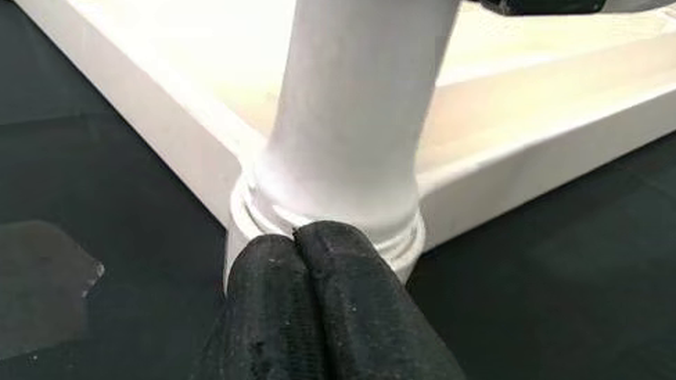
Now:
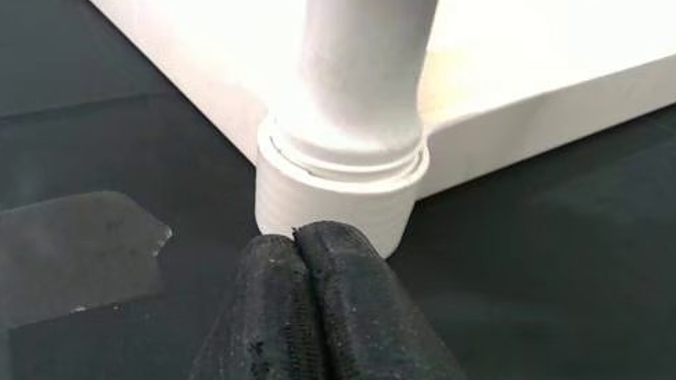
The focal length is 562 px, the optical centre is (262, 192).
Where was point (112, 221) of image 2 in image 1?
[39, 256]
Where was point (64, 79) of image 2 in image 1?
out of view
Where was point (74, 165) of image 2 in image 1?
[0, 192]
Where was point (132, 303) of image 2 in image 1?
[55, 352]
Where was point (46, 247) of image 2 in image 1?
out of view
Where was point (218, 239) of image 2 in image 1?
[155, 277]
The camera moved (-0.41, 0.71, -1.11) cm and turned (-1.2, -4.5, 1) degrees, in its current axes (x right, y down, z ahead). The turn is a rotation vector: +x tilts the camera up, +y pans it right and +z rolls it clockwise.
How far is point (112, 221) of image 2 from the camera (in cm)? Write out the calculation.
In image 1: (39, 256)
Lens distortion: small
Corrected for the turn = (39, 256) rotated by (1.2, 4.5, -1) degrees = (90, 246)
Parallax in y = 246 − 221 = 25 px
Pixels from centre = 246 − 192 = 54 px
Depth = (focal length × move down − pixels from centre × move ahead) / parallax = (562 × 0.71 − 54 × (-1.11)) / 25 = (399.02 − (-59.94)) / 25 = 458.96 / 25 = 18.4 cm
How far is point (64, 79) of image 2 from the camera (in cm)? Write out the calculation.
In image 1: out of view, so can't triangulate
Estimated depth ≈ 25.8 cm
